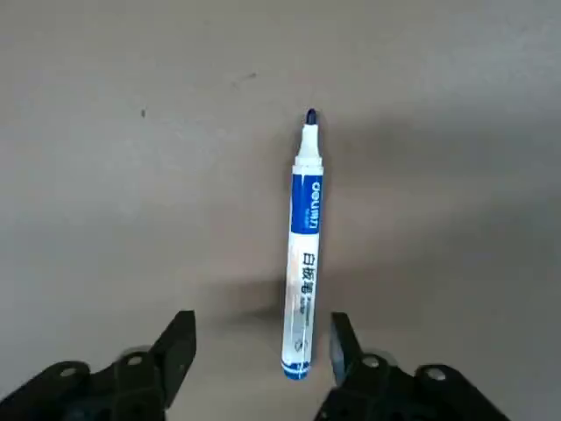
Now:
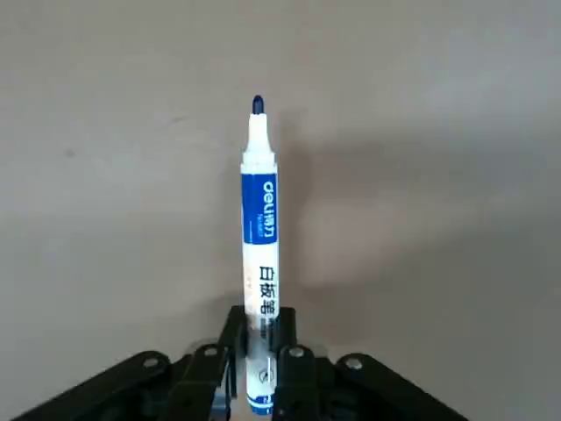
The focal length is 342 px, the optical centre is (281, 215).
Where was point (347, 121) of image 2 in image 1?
[441, 68]
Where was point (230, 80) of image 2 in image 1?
[317, 28]
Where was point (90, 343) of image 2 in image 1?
[170, 306]
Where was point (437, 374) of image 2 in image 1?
[530, 338]
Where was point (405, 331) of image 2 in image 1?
[497, 292]
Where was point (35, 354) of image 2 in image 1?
[117, 317]
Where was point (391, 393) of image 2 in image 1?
on the gripper
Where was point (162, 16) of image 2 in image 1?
out of view
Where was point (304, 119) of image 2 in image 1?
[395, 68]
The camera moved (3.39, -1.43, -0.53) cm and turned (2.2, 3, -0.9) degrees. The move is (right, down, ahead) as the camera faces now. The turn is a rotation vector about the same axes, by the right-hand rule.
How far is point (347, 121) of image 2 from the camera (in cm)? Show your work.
Match in image 1: (441, 68)
Lens distortion: small
With the camera's turn undone = (441, 68) rotated by (-2.2, -3, 0.9) degrees = (420, 89)
Parallax in x = 420 - 347 = 73 px
Pixels from centre = 420 - 281 = 139 px
Depth = (focal length · move right - pixels from centre · move ahead) / parallax = (342 · 3.39 - 139 · (-0.53)) / 73 = (1159.38 - (-73.67)) / 73 = 1233.05 / 73 = 16.9 cm
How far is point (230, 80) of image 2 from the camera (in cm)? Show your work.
Match in image 1: (317, 28)
Lens distortion: small
With the camera's turn undone = (317, 28) rotated by (-2.2, -3, 0.9) degrees = (301, 46)
Parallax in x = 301 - 230 = 71 px
Pixels from centre = 301 - 281 = 20 px
Depth = (focal length · move right - pixels from centre · move ahead) / parallax = (342 · 3.39 - 20 · (-0.53)) / 71 = (1159.38 - (-10.6)) / 71 = 1169.98 / 71 = 16.5 cm
